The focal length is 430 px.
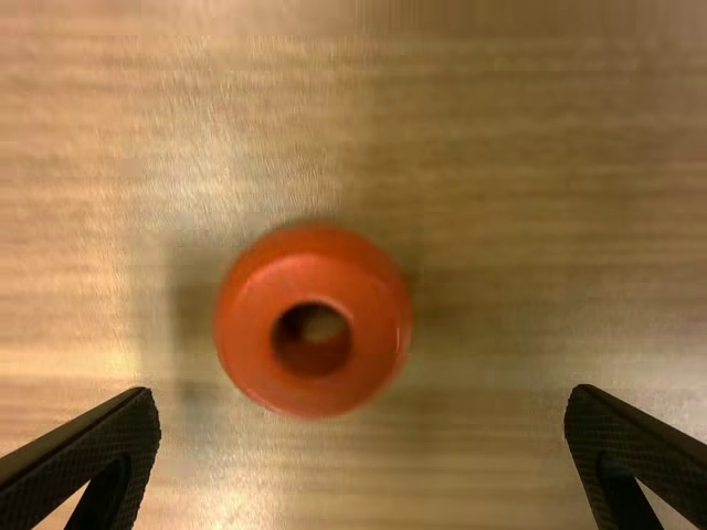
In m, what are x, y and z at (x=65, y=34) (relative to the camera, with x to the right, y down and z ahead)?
(-0.060, -0.047, 0.088)

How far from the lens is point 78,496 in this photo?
11.5 centimetres

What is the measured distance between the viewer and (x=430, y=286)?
0.108 meters

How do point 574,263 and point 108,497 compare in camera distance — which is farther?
point 574,263

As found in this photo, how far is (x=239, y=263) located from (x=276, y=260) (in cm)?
1.0

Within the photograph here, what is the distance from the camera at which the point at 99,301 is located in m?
0.104

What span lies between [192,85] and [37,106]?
0.033 metres

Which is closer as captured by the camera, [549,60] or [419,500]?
[549,60]

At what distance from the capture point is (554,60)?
0.096 m

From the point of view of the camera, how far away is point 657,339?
11.6cm

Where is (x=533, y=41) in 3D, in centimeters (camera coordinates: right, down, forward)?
(3.9, -4.9, 9.4)

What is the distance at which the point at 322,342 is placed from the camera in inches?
3.96

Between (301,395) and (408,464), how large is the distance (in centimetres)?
5.0

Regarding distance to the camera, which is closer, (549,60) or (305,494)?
(549,60)

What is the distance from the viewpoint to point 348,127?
0.317ft

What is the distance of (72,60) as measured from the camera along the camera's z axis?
0.294 feet

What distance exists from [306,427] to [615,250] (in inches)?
3.66
